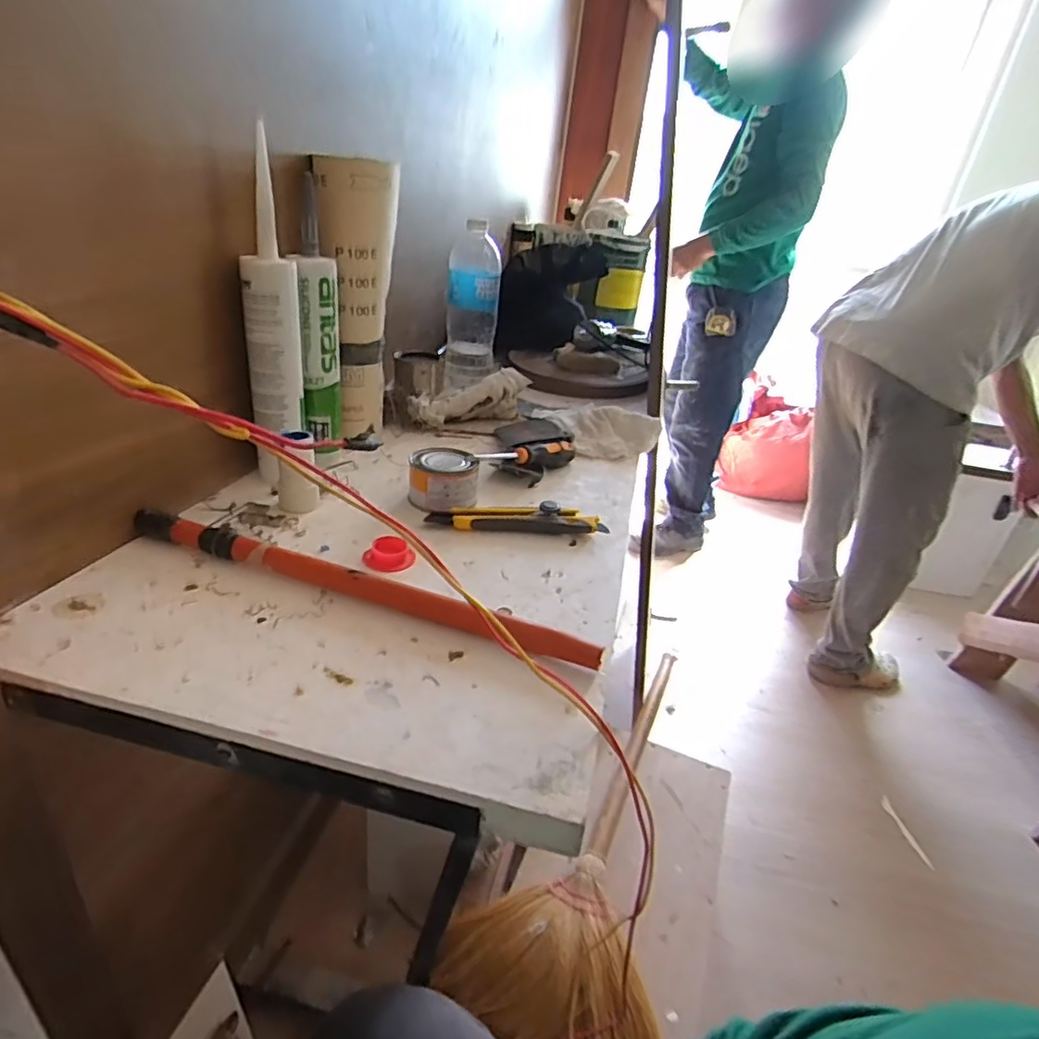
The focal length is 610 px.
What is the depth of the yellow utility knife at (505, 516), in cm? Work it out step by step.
Opposite edges: (424, 518), (599, 517)
True size across the line of sight ≈ 17.1 cm
Size in the image = √((599 − 424)² + (518 − 517)²) = 175 px
Distance = focal length × true size ÷ size in the image = 610 × 17.1 ÷ 175 = 59.6 cm
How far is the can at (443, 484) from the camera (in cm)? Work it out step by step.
Opposite edges: (408, 479), (478, 479)
True size across the line of sight ≈ 7.1 cm
Size in the image = 478 − 408 = 70 px
Distance = focal length × true size ÷ size in the image = 610 × 7.1 ÷ 70 = 61.9 cm
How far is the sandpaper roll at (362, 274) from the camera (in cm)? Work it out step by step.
Opposite edges: (355, 157), (355, 436)
True size across the line of sight ≈ 32.6 cm
Size in the image = 436 − 157 = 279 px
Distance = focal length × true size ÷ size in the image = 610 × 32.6 ÷ 279 = 71.3 cm
